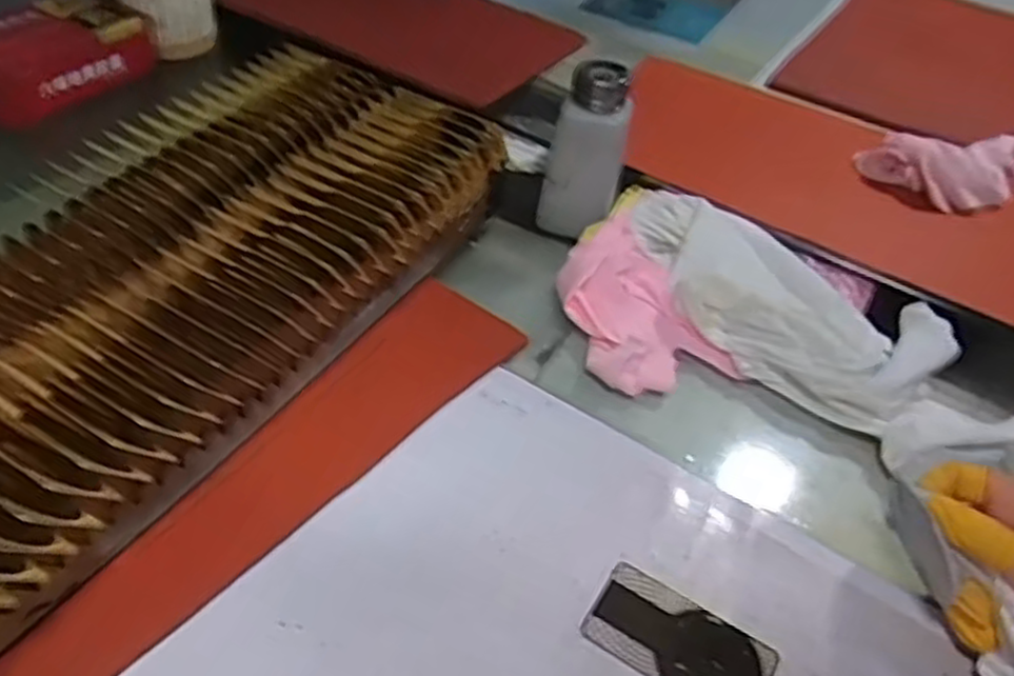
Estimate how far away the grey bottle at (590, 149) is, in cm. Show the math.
Endpoints: (612, 61), (567, 238)
Real span ≈ 13.7 cm
Span in the image = sqrt((612 - 567)^2 + (238 - 61)^2) = 183 px
Focal length ≈ 800 px
Distance = focal length * real span / span in the image = 800 * 13.7 / 183 = 59.9 cm
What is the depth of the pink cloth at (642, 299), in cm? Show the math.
Endpoints: (618, 213), (739, 378)
Real span ≈ 14.0 cm
Span in the image = sqrt((739 - 618)^2 + (378 - 213)^2) = 205 px
Distance = focal length * real span / span in the image = 800 * 14.0 / 205 = 54.6 cm
